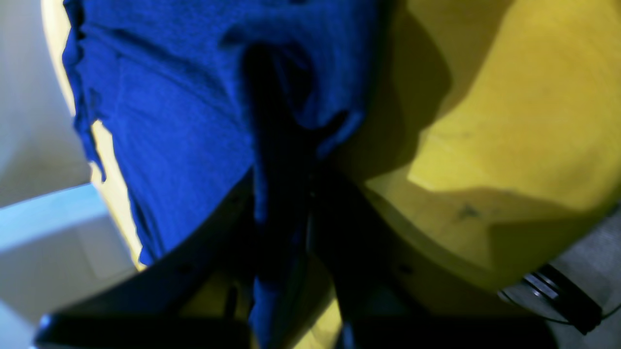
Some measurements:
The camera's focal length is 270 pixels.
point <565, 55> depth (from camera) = 7.0 cm
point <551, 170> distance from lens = 8.0 cm
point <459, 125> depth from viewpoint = 8.9 cm
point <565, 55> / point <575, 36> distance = 0.5 cm
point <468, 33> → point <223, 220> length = 9.1 cm
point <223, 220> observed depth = 7.6 cm
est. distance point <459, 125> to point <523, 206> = 3.4 cm
